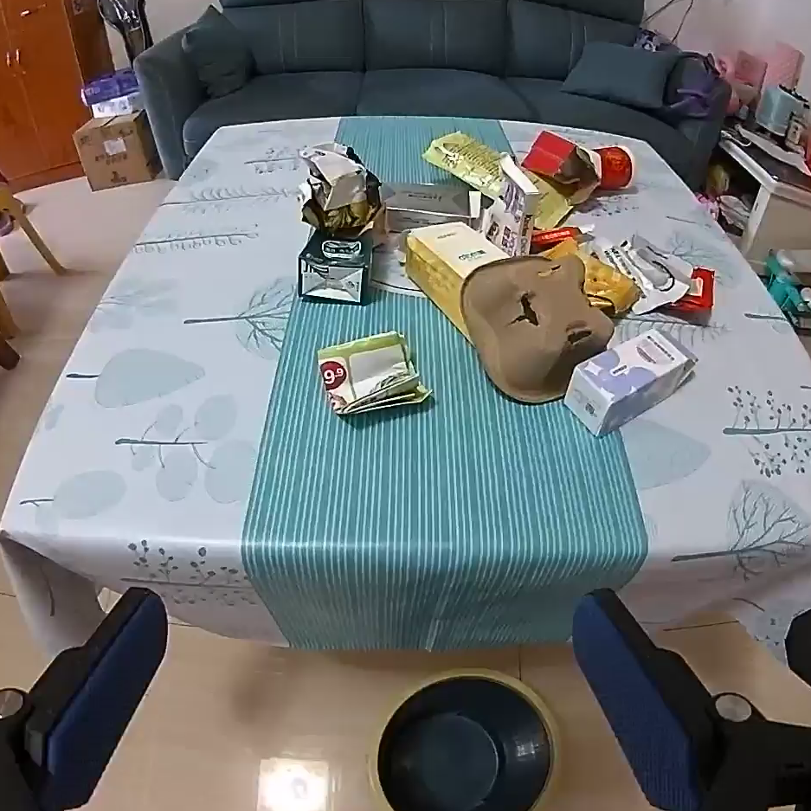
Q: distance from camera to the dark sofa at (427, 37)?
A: 163.2 centimetres
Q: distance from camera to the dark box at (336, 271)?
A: 37.6 centimetres
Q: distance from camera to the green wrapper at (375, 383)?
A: 32.9 centimetres
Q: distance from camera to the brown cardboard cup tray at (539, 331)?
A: 30.1 centimetres
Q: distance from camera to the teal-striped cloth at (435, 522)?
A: 28.7 centimetres
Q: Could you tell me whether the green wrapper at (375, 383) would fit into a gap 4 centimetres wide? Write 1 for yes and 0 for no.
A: 0
